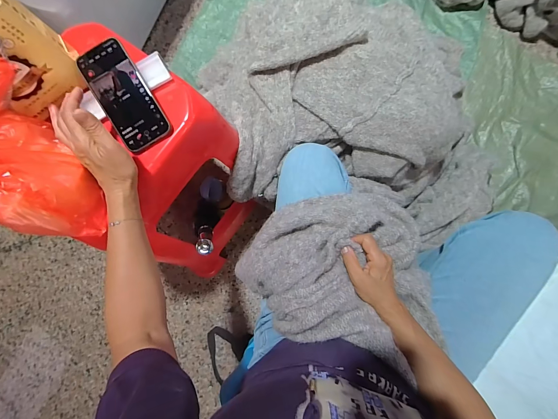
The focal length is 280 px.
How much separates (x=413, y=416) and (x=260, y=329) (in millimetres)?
281

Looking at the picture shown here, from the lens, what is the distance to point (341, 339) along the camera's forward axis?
417mm

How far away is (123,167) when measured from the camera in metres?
0.378

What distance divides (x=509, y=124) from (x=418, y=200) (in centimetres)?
36.6

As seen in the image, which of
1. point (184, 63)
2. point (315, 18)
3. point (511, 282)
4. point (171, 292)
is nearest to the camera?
point (511, 282)

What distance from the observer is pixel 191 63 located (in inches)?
39.11

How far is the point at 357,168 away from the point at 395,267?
0.775ft

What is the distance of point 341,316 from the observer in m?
0.424

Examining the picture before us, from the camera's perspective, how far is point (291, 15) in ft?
2.024

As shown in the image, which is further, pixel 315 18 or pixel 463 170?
pixel 463 170

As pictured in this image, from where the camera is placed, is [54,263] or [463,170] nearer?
[463,170]

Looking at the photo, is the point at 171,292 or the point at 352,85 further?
the point at 171,292

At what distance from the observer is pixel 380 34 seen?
0.619 metres

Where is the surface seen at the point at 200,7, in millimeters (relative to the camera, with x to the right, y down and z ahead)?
(-282, -726, 1017)

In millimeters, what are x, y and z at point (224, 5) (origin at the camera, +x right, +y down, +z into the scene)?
(-194, -723, 1005)

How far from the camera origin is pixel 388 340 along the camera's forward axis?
408mm

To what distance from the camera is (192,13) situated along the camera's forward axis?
3.353ft

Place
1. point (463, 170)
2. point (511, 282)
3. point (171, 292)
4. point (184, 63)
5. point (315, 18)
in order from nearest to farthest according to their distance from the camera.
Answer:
point (511, 282), point (315, 18), point (463, 170), point (171, 292), point (184, 63)

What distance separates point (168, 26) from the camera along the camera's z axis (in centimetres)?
102.4

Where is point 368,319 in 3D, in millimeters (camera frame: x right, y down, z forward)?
(137, 169, 433)

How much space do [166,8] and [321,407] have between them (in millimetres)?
1285

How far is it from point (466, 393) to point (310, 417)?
0.863 ft

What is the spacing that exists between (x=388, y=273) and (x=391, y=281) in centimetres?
1.9
